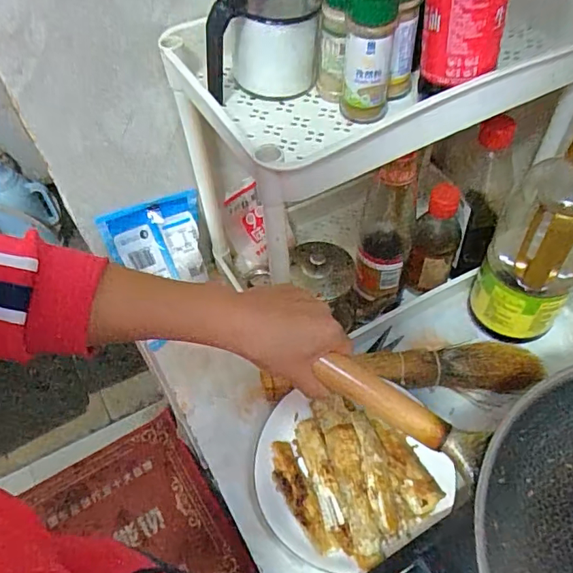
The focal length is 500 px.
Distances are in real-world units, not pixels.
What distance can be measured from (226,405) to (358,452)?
0.168m

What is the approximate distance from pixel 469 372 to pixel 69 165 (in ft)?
1.512

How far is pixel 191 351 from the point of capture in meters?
0.597

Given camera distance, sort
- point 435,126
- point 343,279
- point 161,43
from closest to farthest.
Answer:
1. point 435,126
2. point 161,43
3. point 343,279

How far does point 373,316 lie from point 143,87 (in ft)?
1.100

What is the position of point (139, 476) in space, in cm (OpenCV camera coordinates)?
(-36.2, 47.1, 122.5)

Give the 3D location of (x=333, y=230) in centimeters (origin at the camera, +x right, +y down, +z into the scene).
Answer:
(6.8, -7.8, 72.2)

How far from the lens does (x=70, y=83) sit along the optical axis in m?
0.463

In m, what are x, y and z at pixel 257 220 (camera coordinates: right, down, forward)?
(-0.036, -0.083, 0.647)

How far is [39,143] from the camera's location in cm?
47.7

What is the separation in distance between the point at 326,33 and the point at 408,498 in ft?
1.365

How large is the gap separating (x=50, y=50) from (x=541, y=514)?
0.565m

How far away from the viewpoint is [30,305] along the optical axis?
0.300 meters

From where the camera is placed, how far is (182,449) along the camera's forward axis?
1255mm

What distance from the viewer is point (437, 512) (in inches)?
18.01

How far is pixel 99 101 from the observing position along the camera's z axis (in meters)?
0.489

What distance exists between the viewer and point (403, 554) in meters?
0.416

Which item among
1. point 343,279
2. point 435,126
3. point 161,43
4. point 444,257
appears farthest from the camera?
point 444,257

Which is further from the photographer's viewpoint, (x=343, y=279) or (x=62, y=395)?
(x=62, y=395)

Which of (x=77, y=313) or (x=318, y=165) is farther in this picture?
(x=318, y=165)

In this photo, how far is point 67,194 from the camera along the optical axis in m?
0.523

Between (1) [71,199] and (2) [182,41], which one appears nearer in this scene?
(2) [182,41]

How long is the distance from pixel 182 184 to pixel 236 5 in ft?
0.712
